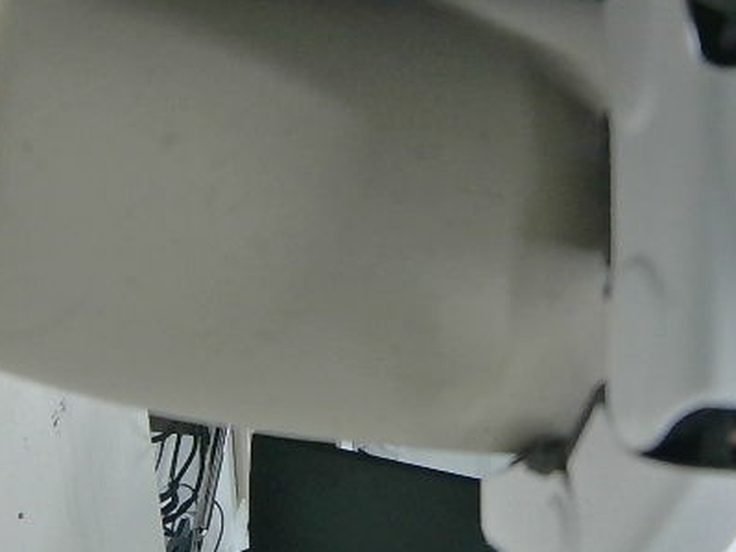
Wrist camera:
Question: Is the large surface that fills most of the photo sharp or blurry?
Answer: It looks blurry, with soft, indistinct detail.

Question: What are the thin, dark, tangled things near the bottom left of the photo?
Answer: They look like a bundle of black cables.

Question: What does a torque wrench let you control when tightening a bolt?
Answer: It lets you control how much turning force is applied to the bolt.

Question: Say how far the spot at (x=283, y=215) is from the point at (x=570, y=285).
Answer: 3.4 cm.

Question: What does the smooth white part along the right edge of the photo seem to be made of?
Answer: It seems to be made of hard plastic, though it could be painted metal.

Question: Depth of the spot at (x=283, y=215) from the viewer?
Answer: 9.6 cm.

